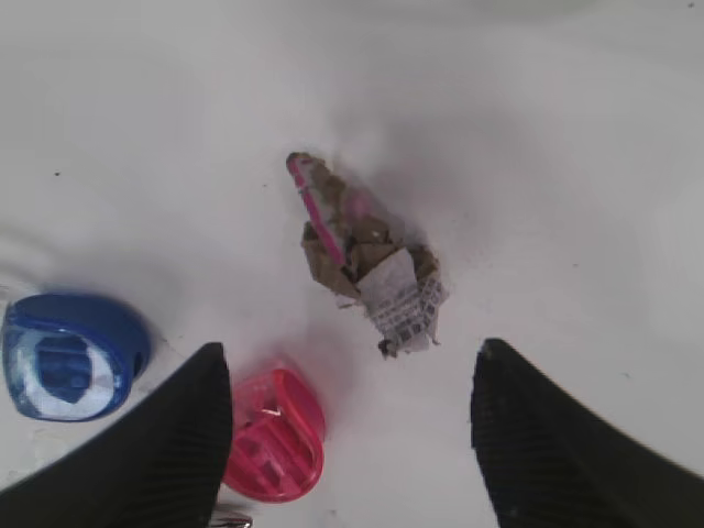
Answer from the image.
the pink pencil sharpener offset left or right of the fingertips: left 23 millimeters
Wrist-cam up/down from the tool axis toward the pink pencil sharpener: down
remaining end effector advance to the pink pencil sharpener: 33 millimeters
